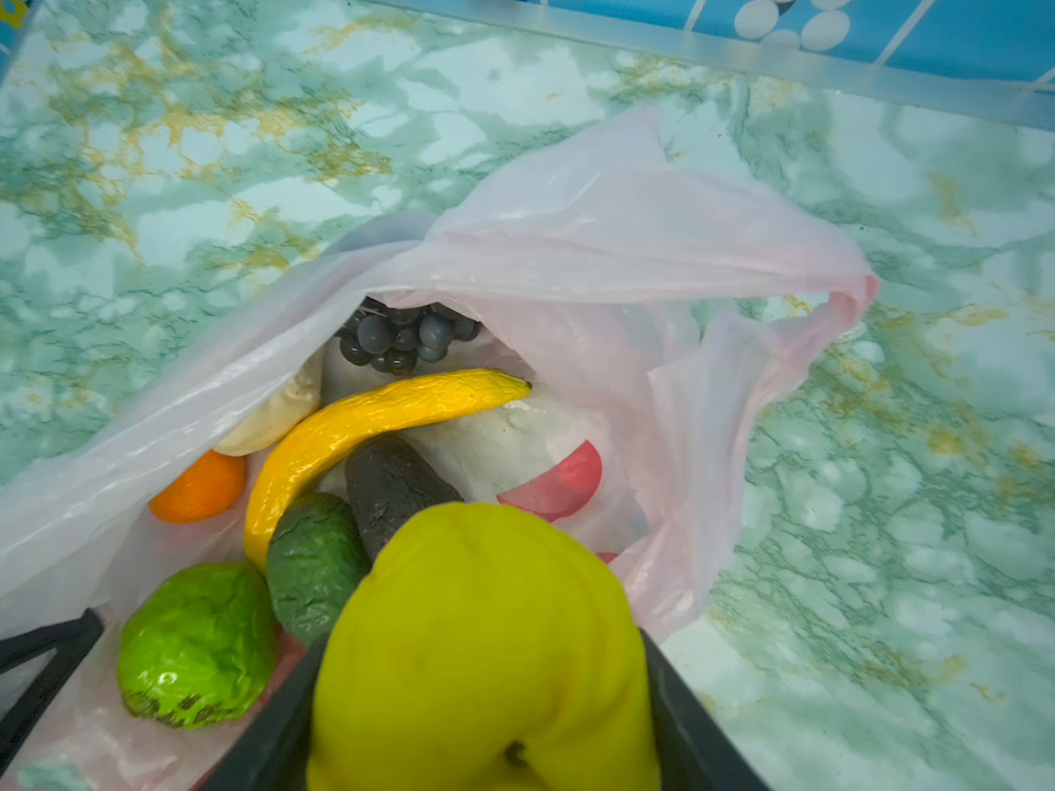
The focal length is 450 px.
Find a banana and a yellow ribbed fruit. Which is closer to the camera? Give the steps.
Banana: at (371, 429), depth ≈ 25.7 cm
Yellow ribbed fruit: at (483, 635), depth ≈ 7.2 cm
Depths: 7.2 < 25.7
Answer: yellow ribbed fruit
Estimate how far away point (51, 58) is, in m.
0.37
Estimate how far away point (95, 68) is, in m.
0.36
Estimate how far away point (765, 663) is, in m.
0.23
